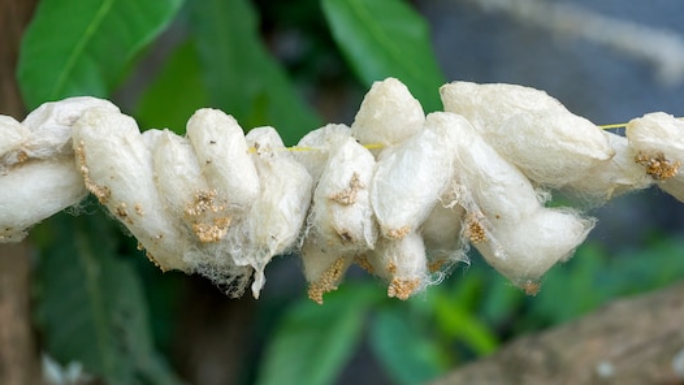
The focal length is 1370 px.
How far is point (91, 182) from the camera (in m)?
0.38
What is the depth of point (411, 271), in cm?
37.5
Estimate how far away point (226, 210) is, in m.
0.38
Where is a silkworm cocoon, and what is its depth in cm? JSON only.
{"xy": [531, 129], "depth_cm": 37.4}
